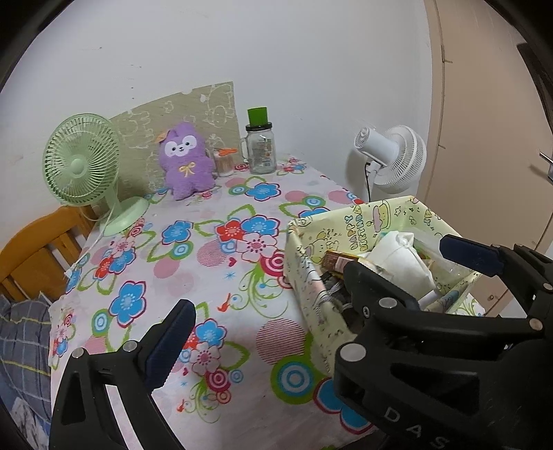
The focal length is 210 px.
Input: Please tell me the depth of the counter located at x=180, y=270 as seen from the camera. Answer in mm. A rough figure will do.
Output: roughly 328 mm
Input: Please tell me the depth of pixel x=164, y=177 as seen from the camera. Answer in mm. A rough figure will do.
Output: roughly 598 mm
Input: Please tell me the depth of pixel x=401, y=319 as seen from the camera. Answer in mm. A rough figure will do.
Output: roughly 60 mm
Input: Please tell me the depth of pixel x=137, y=319 as seen from the camera. Answer in mm. A rough figure will do.
Output: roughly 256 mm
Input: Please tell me the depth of pixel x=97, y=258 as seen from the camera. Answer in mm. A rough figure will do.
Output: roughly 370 mm
Input: Please tell me the depth of pixel x=146, y=128 as seen from the camera. Answer in mm. A rough figure will do.
Output: roughly 481 mm
Input: Depth estimate for pixel x=367, y=95, please. Answer in mm. A rough figure will do.
Output: roughly 685 mm
Input: what depth is pixel x=163, y=212 at
Answer in mm. A rough figure will do.
Output: roughly 489 mm
